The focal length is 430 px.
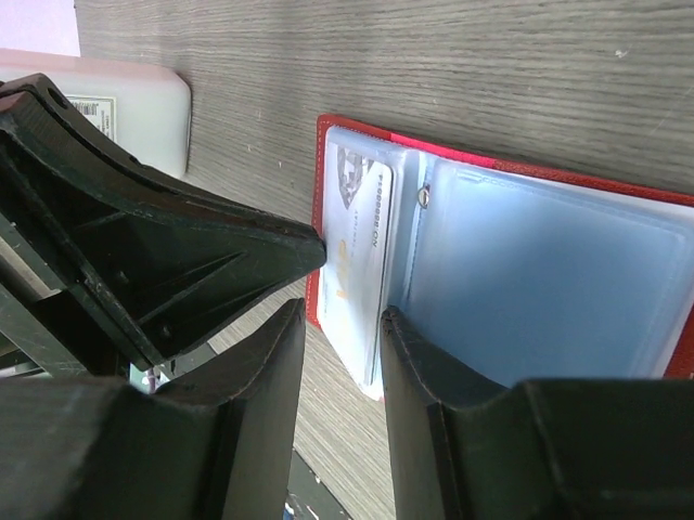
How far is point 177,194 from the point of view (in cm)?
15.7

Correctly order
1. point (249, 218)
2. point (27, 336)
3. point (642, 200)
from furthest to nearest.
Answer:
point (249, 218)
point (27, 336)
point (642, 200)

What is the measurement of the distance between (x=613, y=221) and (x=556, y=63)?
1.83 inches

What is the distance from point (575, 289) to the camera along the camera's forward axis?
0.344 ft

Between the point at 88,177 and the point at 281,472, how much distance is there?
0.321 feet

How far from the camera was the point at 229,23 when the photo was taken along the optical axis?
24.1 centimetres

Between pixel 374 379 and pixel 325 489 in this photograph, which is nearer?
pixel 374 379

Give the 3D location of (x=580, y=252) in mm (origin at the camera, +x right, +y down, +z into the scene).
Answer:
(57, -2, 103)

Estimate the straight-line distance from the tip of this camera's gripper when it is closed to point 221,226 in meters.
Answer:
0.053

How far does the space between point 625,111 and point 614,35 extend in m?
0.018

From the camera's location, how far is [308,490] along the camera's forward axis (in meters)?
0.265

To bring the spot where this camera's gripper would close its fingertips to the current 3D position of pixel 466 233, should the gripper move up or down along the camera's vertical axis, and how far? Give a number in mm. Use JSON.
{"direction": "up", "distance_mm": 26}

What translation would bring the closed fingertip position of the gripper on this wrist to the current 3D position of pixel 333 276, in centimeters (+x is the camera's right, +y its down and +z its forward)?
(-0.4, -1.1, 3.4)

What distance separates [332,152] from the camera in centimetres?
16.7

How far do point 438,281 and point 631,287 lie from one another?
56mm

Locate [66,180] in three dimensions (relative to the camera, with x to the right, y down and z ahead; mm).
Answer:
(-79, -22, 118)

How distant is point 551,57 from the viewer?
113 millimetres

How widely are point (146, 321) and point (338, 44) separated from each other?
133 mm

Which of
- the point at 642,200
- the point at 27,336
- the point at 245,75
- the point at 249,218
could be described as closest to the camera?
the point at 642,200

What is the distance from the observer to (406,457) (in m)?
0.084

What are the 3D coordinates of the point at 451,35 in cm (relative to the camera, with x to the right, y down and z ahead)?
(3.3, -7.2, 13.5)

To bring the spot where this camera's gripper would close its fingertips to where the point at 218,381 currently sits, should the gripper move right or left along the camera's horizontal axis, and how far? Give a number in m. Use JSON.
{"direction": "left", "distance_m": 0.021}

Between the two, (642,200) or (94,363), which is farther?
(94,363)

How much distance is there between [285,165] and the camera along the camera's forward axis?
22.0 cm

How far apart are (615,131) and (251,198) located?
19.7 cm

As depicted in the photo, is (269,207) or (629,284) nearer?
(629,284)

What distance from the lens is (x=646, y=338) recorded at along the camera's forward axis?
0.308 feet
